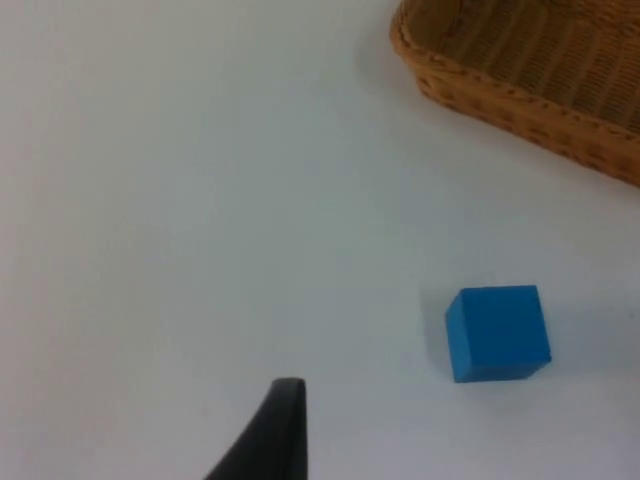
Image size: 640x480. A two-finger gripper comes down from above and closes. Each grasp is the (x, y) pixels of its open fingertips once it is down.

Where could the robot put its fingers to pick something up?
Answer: [[452, 293], [532, 388]]

